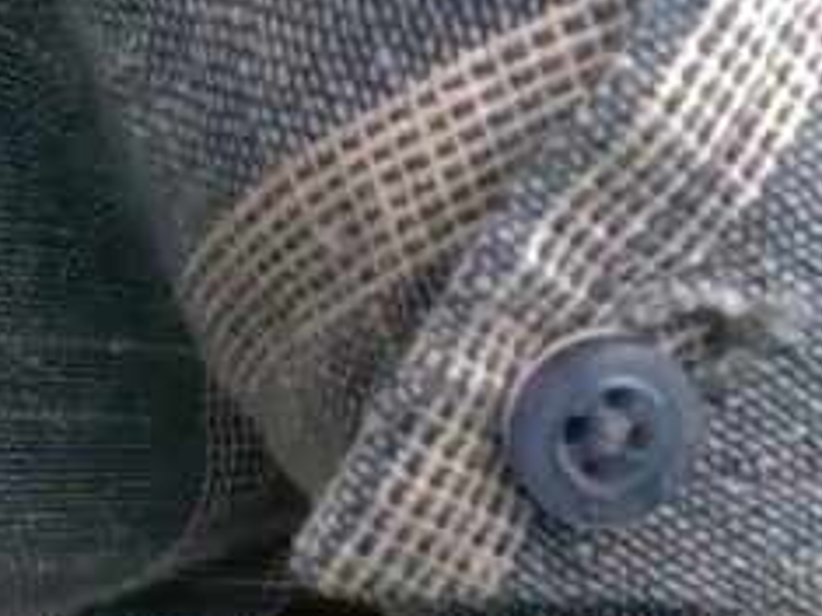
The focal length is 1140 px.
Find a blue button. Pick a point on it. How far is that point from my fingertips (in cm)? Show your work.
Where the fingertips would meet: at (545, 501), depth ≈ 11.0 cm
Blue button: at (606, 407), depth ≈ 6.5 cm
Forward = object depth - fingertip depth = 6.5 - 11.0 = -4.5 cm
Right of the fingertips ≈ -0.1 cm
Down from the fingertips ≈ -1.3 cm
Straight-line distance = sqrt(forward^2 + right^2 + down^2) = sqrt((-4.5)^2 + (-0.1)^2 + (-1.3)^2) = 4.7 cm
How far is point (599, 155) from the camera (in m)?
0.063
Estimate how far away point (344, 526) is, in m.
0.065
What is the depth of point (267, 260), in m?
0.073
